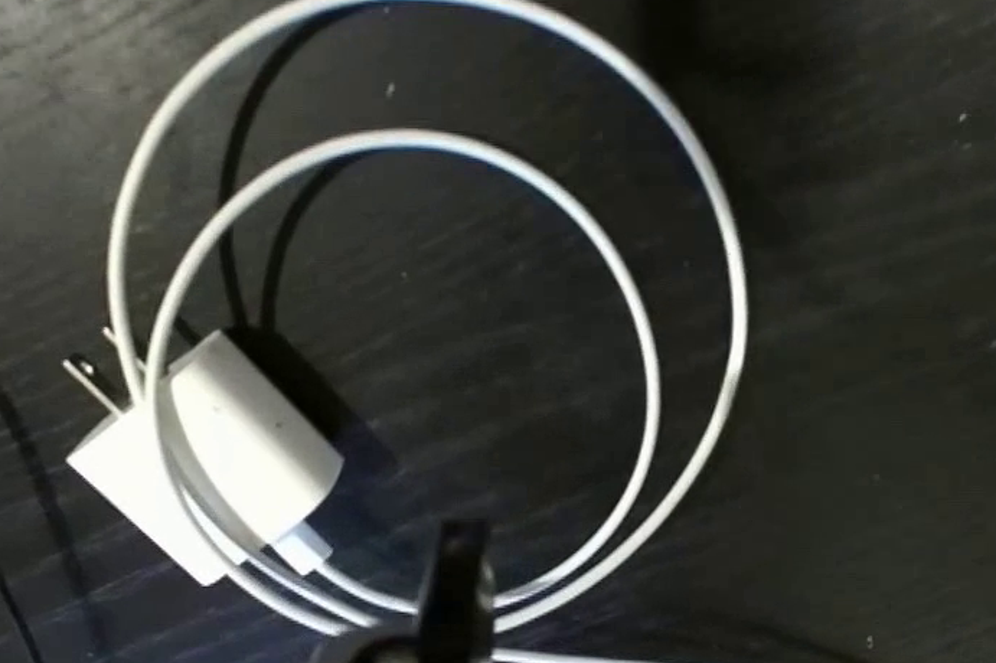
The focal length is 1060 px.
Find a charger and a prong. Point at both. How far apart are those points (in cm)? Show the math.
Charger: pixel (263, 467), depth ≈ 23.6 cm
Prong: pixel (77, 362), depth ≈ 25.2 cm
Offset across the image ≈ 5.5 cm
Depth offset = 25.2 − 23.6 = 1.6 cm
Total distance = √(offset across the image² + depth offset²) = √(5.5² + 1.6²) = 5.7 cm
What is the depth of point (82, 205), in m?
0.236
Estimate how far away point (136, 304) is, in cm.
24.6
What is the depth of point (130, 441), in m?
0.234
